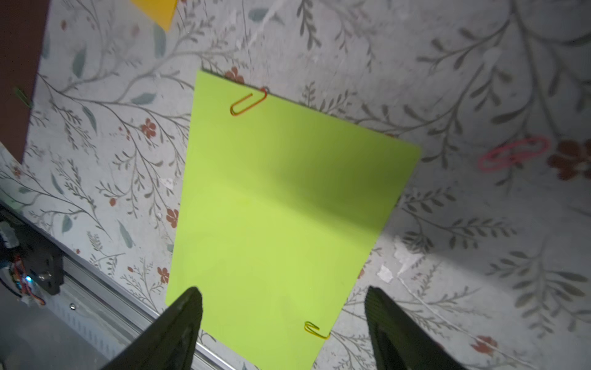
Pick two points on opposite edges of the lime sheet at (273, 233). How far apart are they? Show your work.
Real size ≈ 14.9 cm
Opposite edges: (181, 201), (363, 266)
Size in the image = √((363 − 181)² + (266 − 201)²) = 193 px
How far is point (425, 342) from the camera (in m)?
0.064
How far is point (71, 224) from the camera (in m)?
0.239
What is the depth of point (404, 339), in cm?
6.8
